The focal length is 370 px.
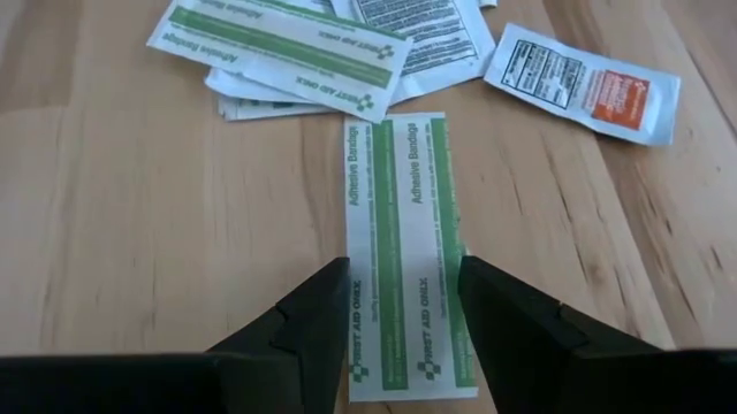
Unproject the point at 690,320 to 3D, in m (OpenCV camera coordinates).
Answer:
(0.075, 0.027, 0.087)

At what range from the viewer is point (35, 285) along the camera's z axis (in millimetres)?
90

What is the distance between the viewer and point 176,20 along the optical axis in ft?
0.358

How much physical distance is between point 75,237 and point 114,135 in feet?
0.095

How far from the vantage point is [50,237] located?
0.307 ft

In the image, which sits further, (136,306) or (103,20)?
(103,20)

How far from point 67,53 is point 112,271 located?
0.068m

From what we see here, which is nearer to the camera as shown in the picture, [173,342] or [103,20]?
[173,342]

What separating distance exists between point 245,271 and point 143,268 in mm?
26

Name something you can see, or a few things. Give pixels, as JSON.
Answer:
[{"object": "green-and-white strip", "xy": [405, 230]}]

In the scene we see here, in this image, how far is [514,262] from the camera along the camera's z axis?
93mm

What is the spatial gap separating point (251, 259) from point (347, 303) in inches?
1.02

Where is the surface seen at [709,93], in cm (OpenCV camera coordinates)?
(9.4, -3.2, 10.3)

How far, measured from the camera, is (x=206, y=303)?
0.292ft

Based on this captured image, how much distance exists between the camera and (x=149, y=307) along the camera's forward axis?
0.292 feet

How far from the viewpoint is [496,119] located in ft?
0.333

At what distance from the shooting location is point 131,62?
10.7cm
